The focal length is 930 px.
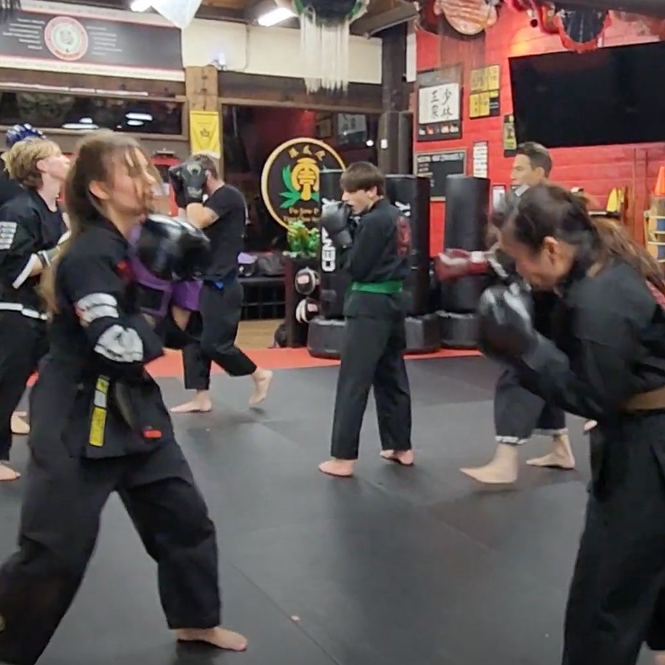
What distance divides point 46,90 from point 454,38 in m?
5.61

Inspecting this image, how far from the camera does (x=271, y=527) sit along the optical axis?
10.1 ft

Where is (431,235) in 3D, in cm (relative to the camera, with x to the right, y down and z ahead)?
(94, -92, 886)

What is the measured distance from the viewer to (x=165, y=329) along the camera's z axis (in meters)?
2.07

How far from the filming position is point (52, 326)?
199 centimetres

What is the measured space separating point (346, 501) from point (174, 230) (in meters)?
1.63

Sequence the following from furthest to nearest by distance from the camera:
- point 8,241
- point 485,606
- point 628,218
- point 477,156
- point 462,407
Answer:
point 477,156 → point 628,218 → point 462,407 → point 8,241 → point 485,606

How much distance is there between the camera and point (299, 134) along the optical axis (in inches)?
422

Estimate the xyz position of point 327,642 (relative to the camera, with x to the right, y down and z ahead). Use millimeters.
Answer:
(-12, 747, 2238)

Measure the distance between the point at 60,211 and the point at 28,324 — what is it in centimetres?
54

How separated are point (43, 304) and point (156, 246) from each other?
5.41 feet

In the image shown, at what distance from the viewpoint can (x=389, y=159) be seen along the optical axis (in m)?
9.89

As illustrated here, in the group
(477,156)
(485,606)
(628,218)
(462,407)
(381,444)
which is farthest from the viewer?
(477,156)

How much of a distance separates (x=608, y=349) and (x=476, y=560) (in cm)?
136

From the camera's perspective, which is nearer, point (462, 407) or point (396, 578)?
point (396, 578)

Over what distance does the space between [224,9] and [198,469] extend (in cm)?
688

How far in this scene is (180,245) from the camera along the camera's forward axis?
1.98 m

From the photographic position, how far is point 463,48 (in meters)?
4.71

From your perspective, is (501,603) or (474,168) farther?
(474,168)

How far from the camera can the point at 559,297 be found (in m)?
1.75

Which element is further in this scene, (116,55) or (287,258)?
(116,55)

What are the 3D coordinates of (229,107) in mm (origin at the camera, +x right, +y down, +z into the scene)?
(-1101, -2400, 9948)

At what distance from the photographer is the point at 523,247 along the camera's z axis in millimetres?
1725
